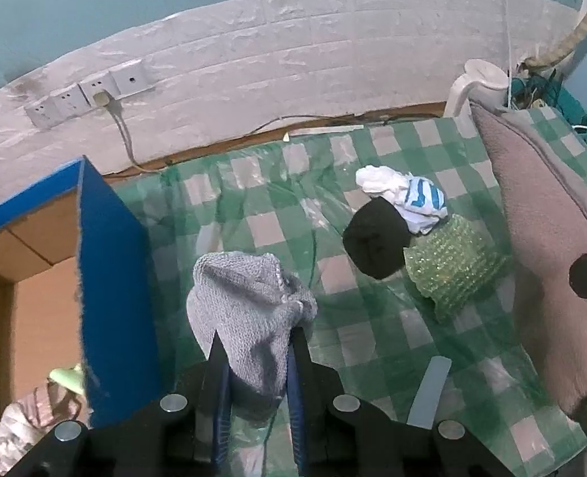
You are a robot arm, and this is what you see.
The actual distance between point (292, 344) and point (370, 51) is close to 0.83 m.
The depth of point (209, 131) minus the depth of point (450, 336) comes out to 0.58 m.
The z-distance from the camera to point (513, 464) is 0.20 m.
The estimated depth of point (305, 312) from the camera is 0.12 m.
